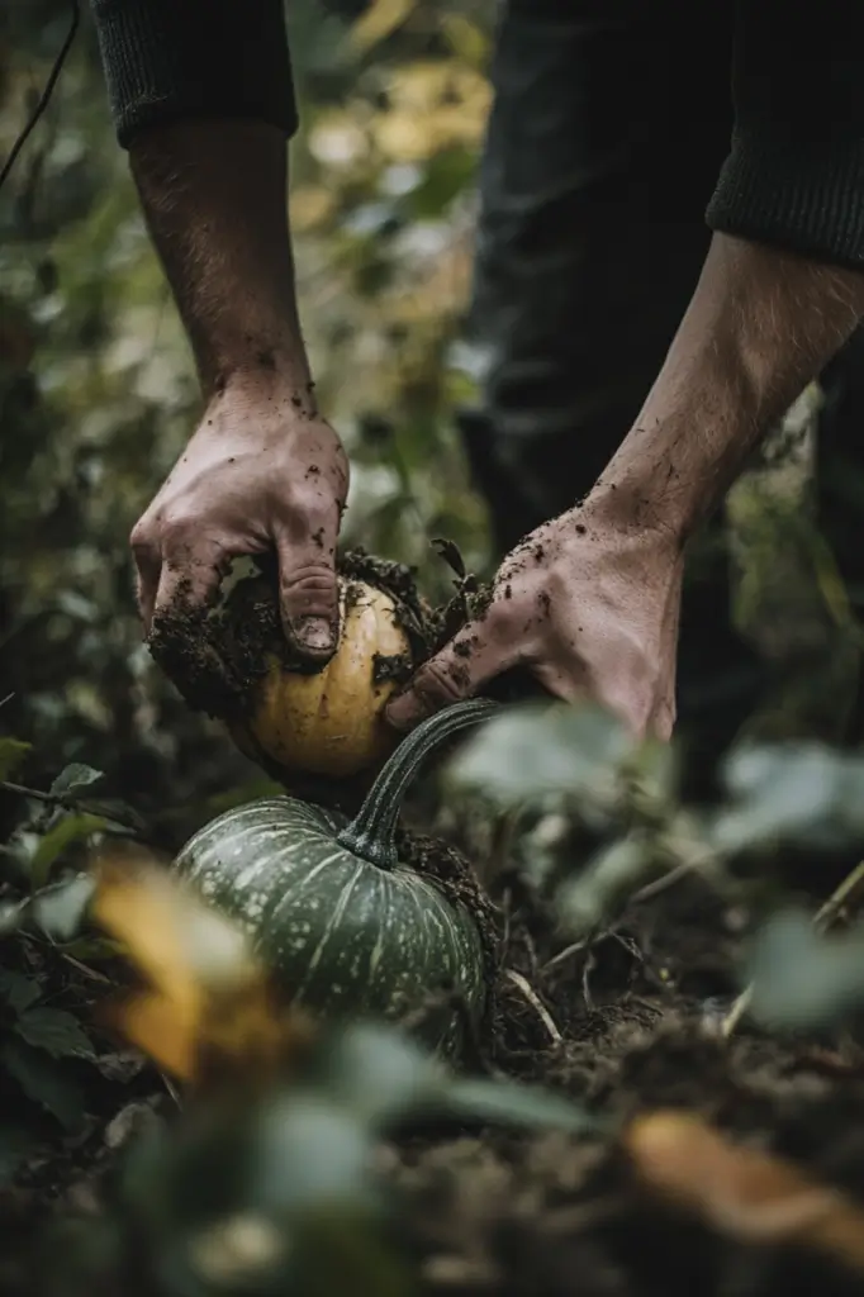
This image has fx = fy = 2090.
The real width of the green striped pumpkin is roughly 15.3cm.
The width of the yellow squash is 9.8cm.
